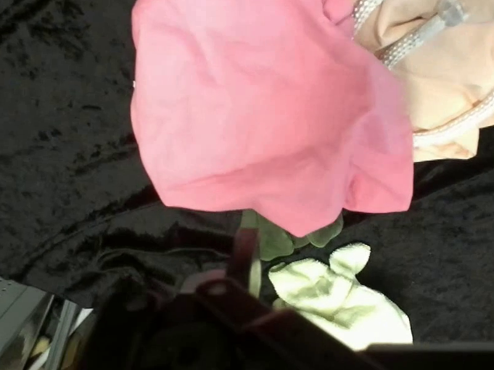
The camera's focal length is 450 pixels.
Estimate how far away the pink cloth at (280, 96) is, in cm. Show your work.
Physical size ≈ 22.0 cm
Opposite edges: (133, 96), (403, 96)
Size in the image = 403 − 133 = 270 px
Depth = focal length × physical size ÷ size in the image = 450 × 22.0 ÷ 270 = 36.7 cm
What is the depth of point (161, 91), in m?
0.369
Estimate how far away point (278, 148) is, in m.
0.374
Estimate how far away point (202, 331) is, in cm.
11.0
